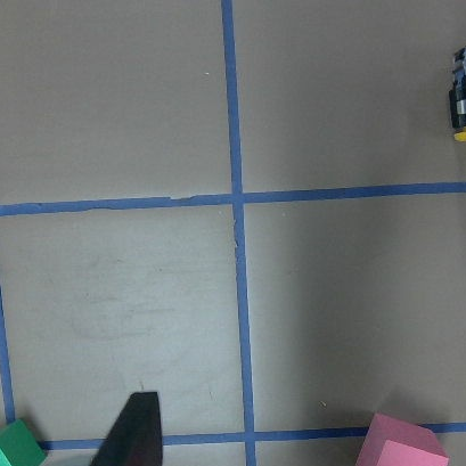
Along the approach axis only, how far from the fingertips to the pink cube?
~28 centimeters
What move in the plane normal to the approach direction makes the tool tip face the pink cube head-on?
9 centimeters to the right / 19 centimeters down
